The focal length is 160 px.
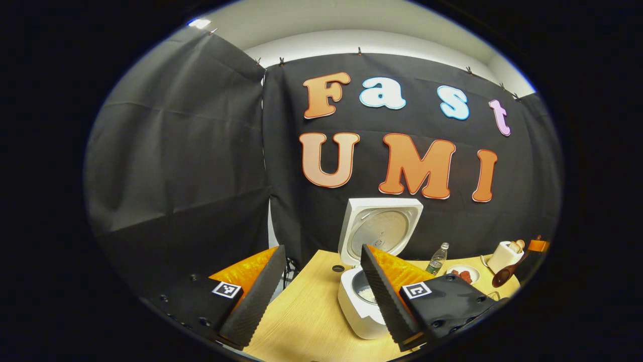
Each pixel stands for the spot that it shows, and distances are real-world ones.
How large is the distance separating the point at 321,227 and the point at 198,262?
67.6cm

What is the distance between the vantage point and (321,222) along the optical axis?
34.22 inches

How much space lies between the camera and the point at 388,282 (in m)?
0.08

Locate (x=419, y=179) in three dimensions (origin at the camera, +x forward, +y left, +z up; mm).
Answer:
(640, -443, 14)

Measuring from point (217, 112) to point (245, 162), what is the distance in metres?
0.32

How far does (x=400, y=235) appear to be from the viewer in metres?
0.42

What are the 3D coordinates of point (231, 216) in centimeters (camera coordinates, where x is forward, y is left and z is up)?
(62.3, 40.8, -17.4)

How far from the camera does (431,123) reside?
23.38 inches

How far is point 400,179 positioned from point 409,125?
296 mm

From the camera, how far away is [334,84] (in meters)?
0.72

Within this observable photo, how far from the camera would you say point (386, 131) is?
26.33 inches

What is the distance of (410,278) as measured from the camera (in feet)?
0.25

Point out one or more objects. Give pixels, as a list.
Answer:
- wooden spoon (502,276)
- white rice cooker (357,311)

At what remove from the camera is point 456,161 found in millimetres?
564

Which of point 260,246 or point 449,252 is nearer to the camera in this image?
point 449,252

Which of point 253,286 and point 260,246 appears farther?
point 260,246

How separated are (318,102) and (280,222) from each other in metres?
0.84

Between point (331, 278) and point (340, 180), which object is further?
point (340, 180)
